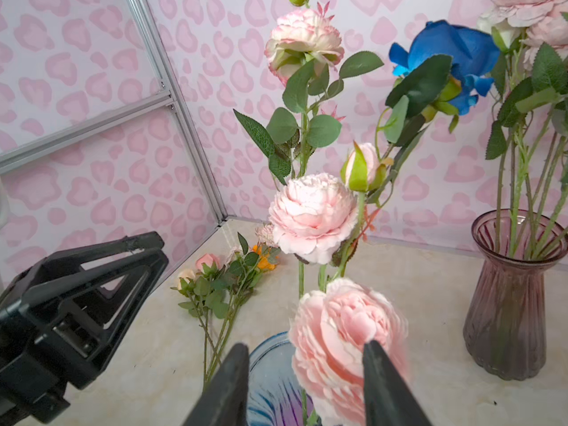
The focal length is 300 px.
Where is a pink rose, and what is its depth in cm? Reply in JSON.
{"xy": [313, 207], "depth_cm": 20.6}
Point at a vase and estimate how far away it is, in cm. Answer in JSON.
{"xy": [505, 318], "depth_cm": 38.6}
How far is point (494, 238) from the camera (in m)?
0.397
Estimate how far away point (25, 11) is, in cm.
59.0
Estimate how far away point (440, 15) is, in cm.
49.1
